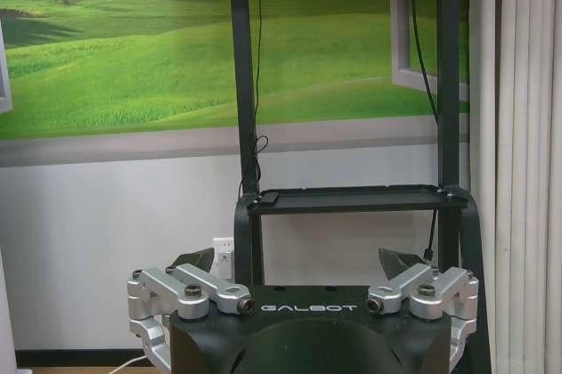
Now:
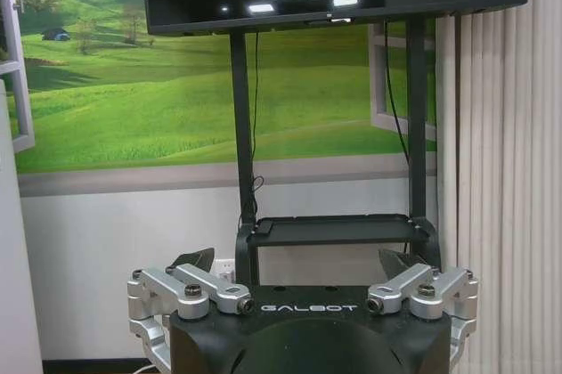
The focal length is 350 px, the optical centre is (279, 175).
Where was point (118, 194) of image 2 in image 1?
[104, 164]
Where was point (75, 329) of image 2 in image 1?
[58, 316]
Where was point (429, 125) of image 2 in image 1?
[462, 82]
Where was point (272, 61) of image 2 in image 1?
[278, 10]
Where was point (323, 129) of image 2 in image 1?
[337, 88]
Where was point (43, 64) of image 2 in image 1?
[20, 16]
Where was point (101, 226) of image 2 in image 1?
[85, 200]
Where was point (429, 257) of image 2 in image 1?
[467, 227]
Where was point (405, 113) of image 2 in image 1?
[434, 69]
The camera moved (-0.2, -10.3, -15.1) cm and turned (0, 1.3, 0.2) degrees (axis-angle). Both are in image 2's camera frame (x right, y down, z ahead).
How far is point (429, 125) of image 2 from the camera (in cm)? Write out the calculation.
In image 1: (462, 82)
Lens distortion: small
With the camera's turn undone = (462, 82) rotated by (0, -1.3, -0.2) degrees = (452, 82)
Disparity in y = 82 - 125 = -43 px
Pixels from centre = 82 - 175 = -93 px
Depth = (focal length * move down - pixels from centre * move ahead) / disparity = (350 * (-10.3) - (-93) * (-15.1)) / (-43) = (-3605 - 1404.3) / (-43) = -5009.3 / (-43) = 116.5 cm
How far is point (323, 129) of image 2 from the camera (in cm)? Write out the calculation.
In image 1: (337, 88)
Lens distortion: small
With the camera's turn undone = (337, 88) rotated by (0, -1.3, -0.2) degrees = (329, 88)
Disparity in y = 88 - 129 = -41 px
Pixels from centre = 88 - 175 = -87 px
Depth = (focal length * move down - pixels from centre * move ahead) / disparity = (350 * (-10.3) - (-87) * (-15.1)) / (-41) = (-3605 - 1313.7) / (-41) = -4918.7 / (-41) = 120.0 cm
